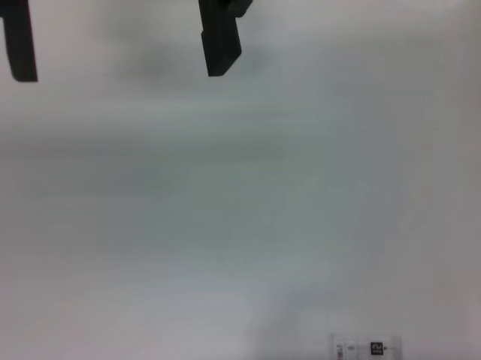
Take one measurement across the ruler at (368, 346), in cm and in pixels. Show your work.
Actual span ≈ 3.2 cm
Edges: (329, 346), (401, 346)
Span in the image = 401 − 329 = 72 px
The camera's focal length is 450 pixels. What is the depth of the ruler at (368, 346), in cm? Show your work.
Distance from the camera = focal length × actual span / span in the image = 450 × 3.2 / 72 = 20.0 cm
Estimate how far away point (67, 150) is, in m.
0.25
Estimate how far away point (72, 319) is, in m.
0.21
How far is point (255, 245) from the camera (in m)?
0.23
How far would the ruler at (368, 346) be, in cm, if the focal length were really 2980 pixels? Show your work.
Distance from the camera = focal length × actual span / span in the image = 2980 × 3.2 / 72 = 132.4 cm
